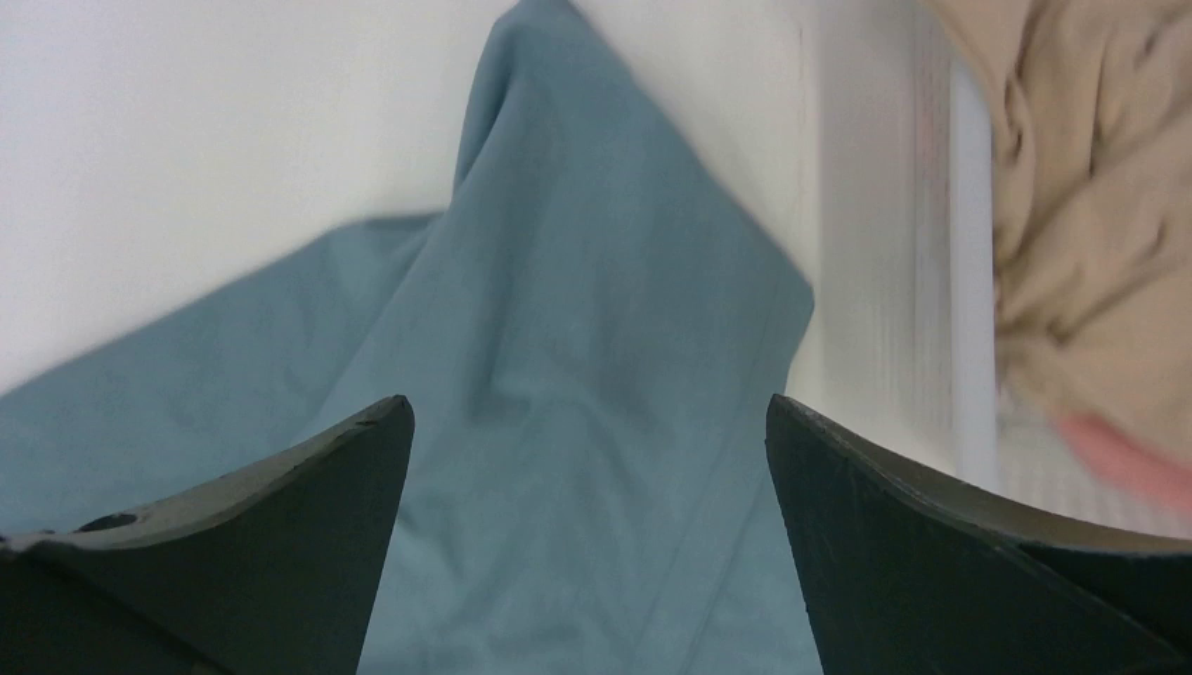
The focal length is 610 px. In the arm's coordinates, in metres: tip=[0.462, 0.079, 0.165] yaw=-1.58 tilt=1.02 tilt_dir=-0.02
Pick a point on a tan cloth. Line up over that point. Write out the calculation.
Tan cloth: at (1083, 211)
Going straight down, the gripper lands at: (588, 414)
Offset right in the image ≈ 0.174 m
Offset up in the image ≈ 0.070 m
Image right, in the arm's axes = (cos(yaw), sin(yaw)) = (cos(-1.58), sin(-1.58)) = (-0.009, -1.000)
Image up, in the arm's axes = (-sin(yaw), cos(yaw)) = (1.000, -0.009)
Move = offset right × image right + offset up × image up = 0.174 × (-0.009, -1.000) + 0.070 × (1.000, -0.009) = (0.068, -0.175) m
Target = tip + move = (0.462, 0.079) + (0.068, -0.175) = (0.530, -0.096) m
Distance to move = √(0.068² + (-0.175)²) = 0.188 m
Lined up already (within 0.02 m)? 0.188 ≥ 0.02, so no
